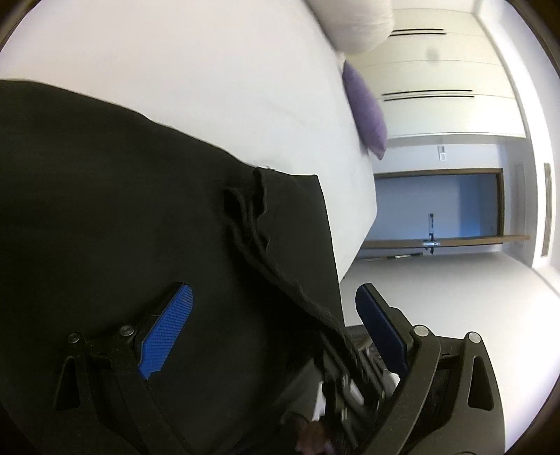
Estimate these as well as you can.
If you measured from the camera, how much farther would point 417,232 be than point 220,96 in cm? A rough figure will do. Tell me briefly.
Around 214 cm deeper.
If you measured from the camera, how much farther would point 439,112 be than point 260,149 in cm? A rough figure will do. Tell me briefly.
Around 139 cm deeper.
If you measured from the camera, how much farther would point 415,137 be than point 329,78 in cm? A rough figure will do. Tell me briefly.
Around 136 cm deeper.
How far away does point 172,75 sit from the point where this was shot in cm? A rough figure will do. Tell me briefly.
Close to 11 cm.
